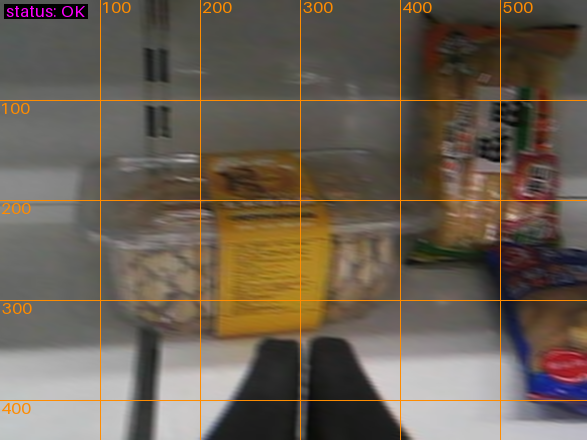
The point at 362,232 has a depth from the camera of 51.5 centimetres.
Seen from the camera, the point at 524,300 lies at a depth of 55.4 centimetres.
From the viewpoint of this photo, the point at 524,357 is 50.1 centimetres away.
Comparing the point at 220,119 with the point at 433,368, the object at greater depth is the point at 220,119.
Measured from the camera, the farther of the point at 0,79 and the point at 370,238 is the point at 0,79.
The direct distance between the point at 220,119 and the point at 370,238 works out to 22.3 centimetres.
